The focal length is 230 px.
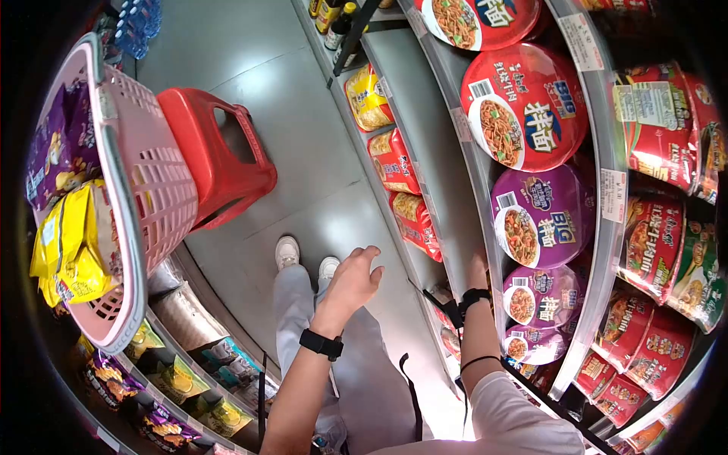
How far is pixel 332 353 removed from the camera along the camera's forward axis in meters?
0.258

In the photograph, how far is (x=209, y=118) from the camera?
349mm

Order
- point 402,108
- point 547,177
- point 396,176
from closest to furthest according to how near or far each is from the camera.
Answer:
point 547,177 → point 402,108 → point 396,176

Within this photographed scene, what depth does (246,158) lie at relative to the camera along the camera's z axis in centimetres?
79.4

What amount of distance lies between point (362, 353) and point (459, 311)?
24.3cm

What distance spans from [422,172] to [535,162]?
0.287 m

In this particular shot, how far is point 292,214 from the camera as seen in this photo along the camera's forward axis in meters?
0.865

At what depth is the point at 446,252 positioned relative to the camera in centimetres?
62.6

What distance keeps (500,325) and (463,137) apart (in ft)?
1.464

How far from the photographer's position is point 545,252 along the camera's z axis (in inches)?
12.51

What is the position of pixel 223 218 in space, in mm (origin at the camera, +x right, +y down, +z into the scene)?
(-500, -15, 637)

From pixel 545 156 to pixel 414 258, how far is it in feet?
2.315

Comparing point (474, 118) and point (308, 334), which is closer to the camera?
point (308, 334)

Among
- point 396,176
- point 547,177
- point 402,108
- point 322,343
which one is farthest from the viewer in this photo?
point 396,176

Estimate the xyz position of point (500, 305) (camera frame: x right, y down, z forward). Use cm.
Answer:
(27.5, 18.5, 44.7)

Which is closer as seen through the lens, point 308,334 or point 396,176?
point 308,334

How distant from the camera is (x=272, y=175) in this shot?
75.9cm

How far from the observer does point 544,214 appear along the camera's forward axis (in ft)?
0.998

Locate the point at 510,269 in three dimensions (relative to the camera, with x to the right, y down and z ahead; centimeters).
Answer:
(27.9, 9.8, 42.9)

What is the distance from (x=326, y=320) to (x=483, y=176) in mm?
315

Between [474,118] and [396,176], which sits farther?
[396,176]

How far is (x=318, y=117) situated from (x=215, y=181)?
591mm

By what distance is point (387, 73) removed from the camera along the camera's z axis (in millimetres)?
442
